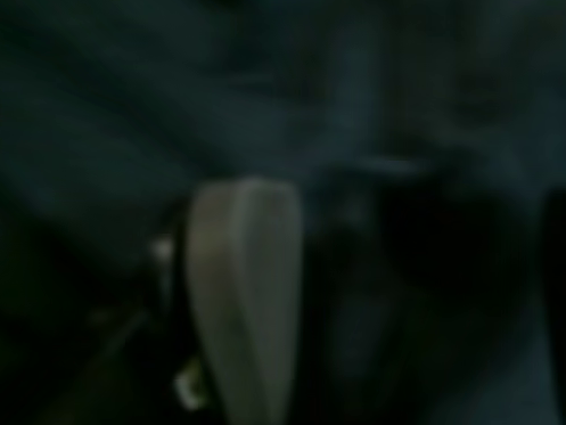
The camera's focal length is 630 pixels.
- depth reading for pixel column 180, row 10: 0.14m
- pixel column 121, row 58 depth value: 0.13m
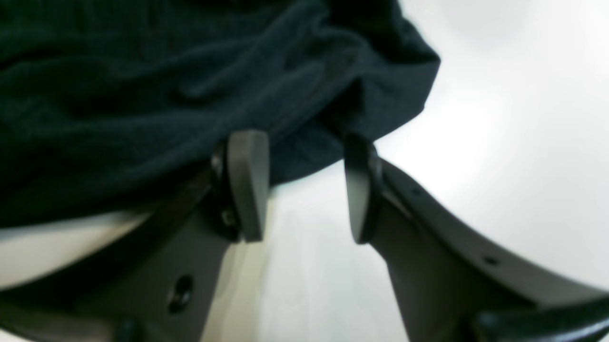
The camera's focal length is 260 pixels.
- depth reading for pixel column 279, row 173: 0.14m
- pixel column 396, row 62 depth value: 0.16m
